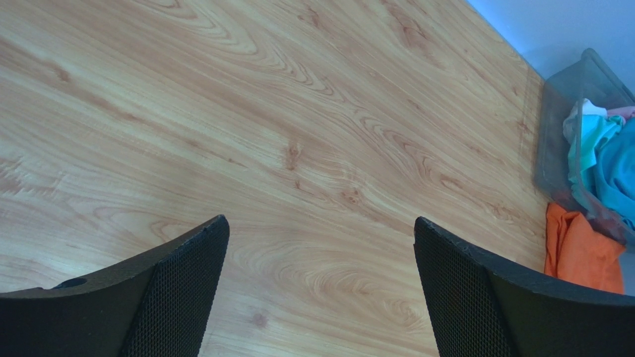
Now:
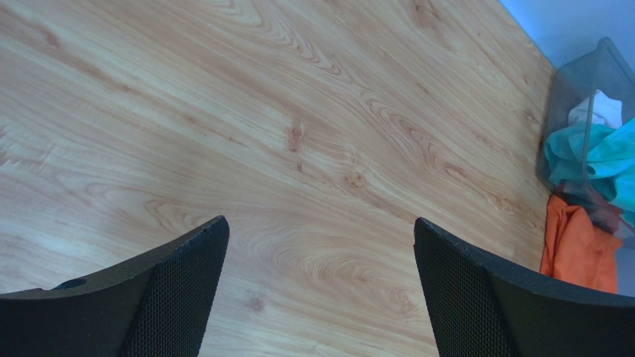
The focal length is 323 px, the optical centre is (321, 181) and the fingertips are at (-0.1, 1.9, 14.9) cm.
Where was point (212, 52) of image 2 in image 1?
[211, 80]
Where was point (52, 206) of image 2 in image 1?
[63, 230]
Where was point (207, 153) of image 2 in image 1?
[208, 174]
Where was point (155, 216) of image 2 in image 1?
[159, 237]
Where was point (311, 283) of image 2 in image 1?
[313, 297]
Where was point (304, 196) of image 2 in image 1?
[303, 212]
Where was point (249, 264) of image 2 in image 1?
[251, 280]
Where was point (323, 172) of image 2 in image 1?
[320, 189]
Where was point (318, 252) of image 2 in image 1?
[318, 267]
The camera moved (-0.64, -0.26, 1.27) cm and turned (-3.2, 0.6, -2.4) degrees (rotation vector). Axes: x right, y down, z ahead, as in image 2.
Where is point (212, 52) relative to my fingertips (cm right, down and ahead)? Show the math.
Match in image 1: (211, 80)
Lens distortion: small
With the camera's turn undone = (211, 80) rotated by (3.2, -0.6, 2.4) degrees = (210, 55)
Disparity in y = 55 − 52 = 3 px, too small to triangulate
Depth ≈ 30.1 cm
Right of the camera ≈ -10.3 cm
Down from the camera ≈ -12.2 cm
From the fingertips = (right, down, depth) − fingertips = (-10.3, -12.2, 30.1) − (-0.1, 1.9, 14.9) = (-10.2, -14.1, 15.2) cm
Between the fingers? no
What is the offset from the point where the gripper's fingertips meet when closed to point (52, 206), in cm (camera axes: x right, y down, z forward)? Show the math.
Match in image 1: (63, 230)
Lens distortion: small
With the camera's turn undone = (63, 230) rotated by (3.2, -0.6, 2.4) degrees = (58, 201)
Disparity in x = 58 − 52 = 6 px, too small to triangulate
Depth ≈ 23.3 cm
Right of the camera ≈ -19.7 cm
Down from the camera ≈ 1.8 cm
From the fingertips = (right, down, depth) − fingertips = (-19.7, 1.8, 23.3) − (-0.1, 1.9, 14.9) = (-19.6, -0.1, 8.4) cm
Between the fingers? no
